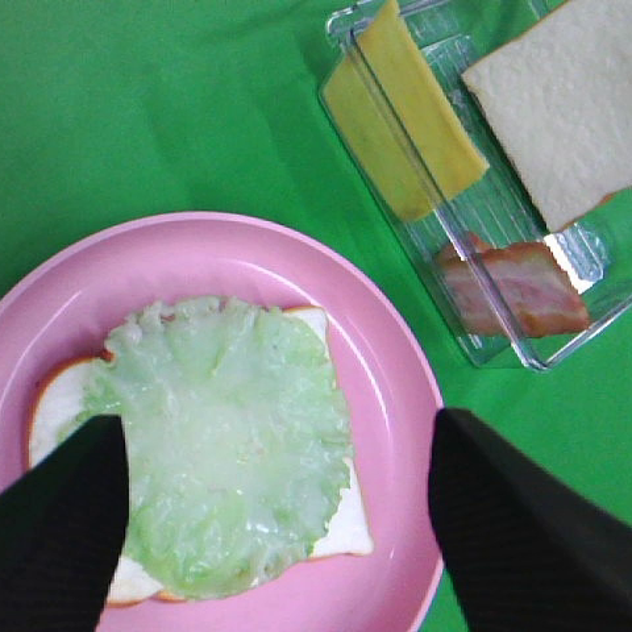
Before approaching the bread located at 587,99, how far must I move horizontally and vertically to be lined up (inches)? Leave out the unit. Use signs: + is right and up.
6.5, 1.7
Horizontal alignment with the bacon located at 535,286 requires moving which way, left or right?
right
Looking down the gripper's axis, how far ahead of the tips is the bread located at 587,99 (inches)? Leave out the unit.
9.7
